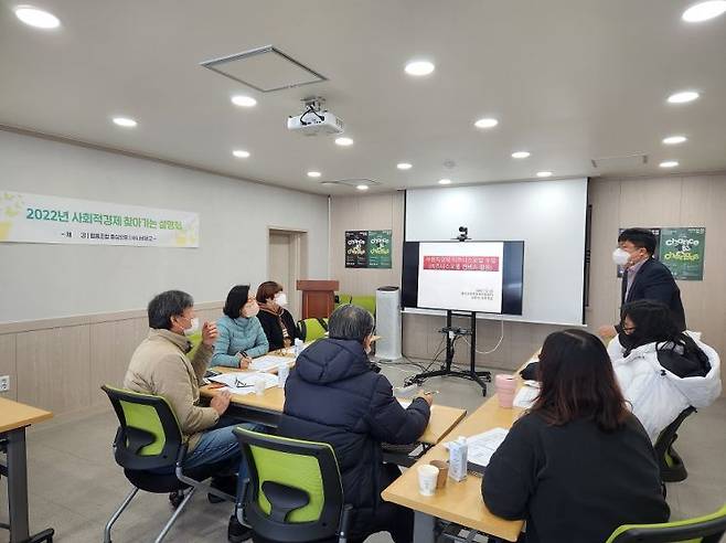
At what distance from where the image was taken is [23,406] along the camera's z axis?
2.24 meters

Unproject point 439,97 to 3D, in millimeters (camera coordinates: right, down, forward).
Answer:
(484, -1096, 2812)

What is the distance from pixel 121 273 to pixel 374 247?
12.1 ft

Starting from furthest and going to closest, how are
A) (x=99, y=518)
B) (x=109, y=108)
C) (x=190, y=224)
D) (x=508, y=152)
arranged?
(x=190, y=224) → (x=508, y=152) → (x=109, y=108) → (x=99, y=518)

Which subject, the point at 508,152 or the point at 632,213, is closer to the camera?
the point at 508,152

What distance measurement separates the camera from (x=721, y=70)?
2.34 m

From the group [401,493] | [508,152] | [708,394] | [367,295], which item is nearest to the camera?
[401,493]

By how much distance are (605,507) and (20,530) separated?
8.43 ft

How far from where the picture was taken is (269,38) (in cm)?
208

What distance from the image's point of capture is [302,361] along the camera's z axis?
1784 millimetres

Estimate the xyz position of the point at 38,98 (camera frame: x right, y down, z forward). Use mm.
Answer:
(-2140, -1137, 2938)

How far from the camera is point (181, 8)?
184cm

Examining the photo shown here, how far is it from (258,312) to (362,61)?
228cm

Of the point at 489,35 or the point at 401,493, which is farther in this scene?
the point at 489,35

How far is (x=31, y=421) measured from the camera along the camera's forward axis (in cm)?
207

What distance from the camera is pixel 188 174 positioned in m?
5.05

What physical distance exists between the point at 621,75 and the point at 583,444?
2.12m

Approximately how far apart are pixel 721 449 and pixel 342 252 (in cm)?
522

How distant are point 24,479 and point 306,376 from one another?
1571mm

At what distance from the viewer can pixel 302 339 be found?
431 centimetres

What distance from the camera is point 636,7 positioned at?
5.84ft

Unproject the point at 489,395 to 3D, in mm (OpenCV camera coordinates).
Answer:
(1389, 1364, 4902)

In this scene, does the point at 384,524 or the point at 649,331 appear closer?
the point at 384,524
